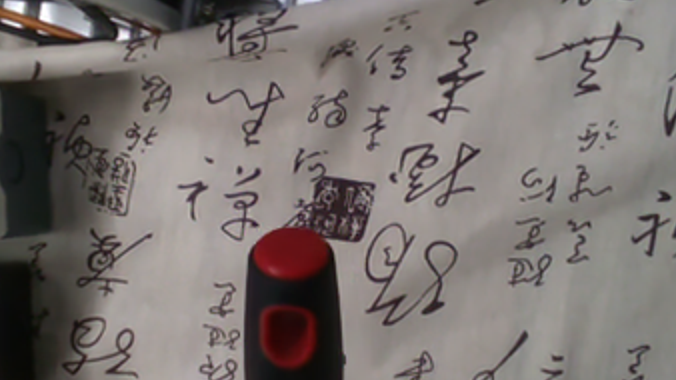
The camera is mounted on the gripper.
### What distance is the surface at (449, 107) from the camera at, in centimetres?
About 43.2cm.

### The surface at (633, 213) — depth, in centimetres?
Roughly 41.4cm.

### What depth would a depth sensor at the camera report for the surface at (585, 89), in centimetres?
Approximately 42.0cm.

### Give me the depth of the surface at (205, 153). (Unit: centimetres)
The camera is 45.2cm from the surface at (205, 153).

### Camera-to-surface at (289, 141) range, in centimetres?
That's 44.3cm.

